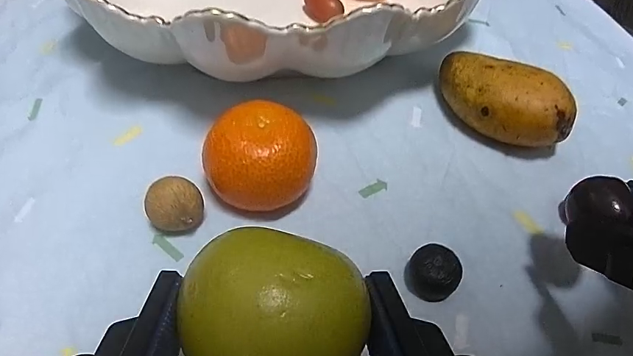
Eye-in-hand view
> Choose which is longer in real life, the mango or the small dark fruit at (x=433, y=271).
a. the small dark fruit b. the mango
b. the mango
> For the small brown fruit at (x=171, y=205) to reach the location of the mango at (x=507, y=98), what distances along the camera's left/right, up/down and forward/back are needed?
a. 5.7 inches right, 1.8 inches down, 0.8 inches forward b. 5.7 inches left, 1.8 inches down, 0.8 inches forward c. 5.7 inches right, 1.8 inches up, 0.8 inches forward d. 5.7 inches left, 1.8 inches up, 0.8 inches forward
c. 5.7 inches right, 1.8 inches up, 0.8 inches forward
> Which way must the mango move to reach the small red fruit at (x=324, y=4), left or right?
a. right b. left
b. left
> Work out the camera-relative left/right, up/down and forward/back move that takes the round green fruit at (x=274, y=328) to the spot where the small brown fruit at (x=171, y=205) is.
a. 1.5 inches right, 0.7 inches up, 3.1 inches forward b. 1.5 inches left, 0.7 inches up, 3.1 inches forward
b. 1.5 inches left, 0.7 inches up, 3.1 inches forward
